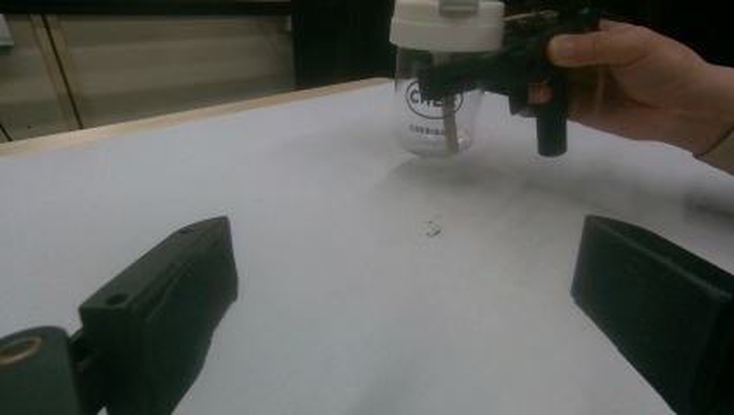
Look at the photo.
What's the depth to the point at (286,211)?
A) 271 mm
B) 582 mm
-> A)
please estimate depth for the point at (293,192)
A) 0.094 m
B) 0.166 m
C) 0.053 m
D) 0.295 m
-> D)
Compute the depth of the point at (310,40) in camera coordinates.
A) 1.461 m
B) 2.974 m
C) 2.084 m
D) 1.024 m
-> A)
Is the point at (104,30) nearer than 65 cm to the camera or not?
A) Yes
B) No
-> B)
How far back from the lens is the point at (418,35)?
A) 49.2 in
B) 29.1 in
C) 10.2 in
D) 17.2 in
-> C)
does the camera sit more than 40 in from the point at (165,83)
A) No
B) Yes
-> B)
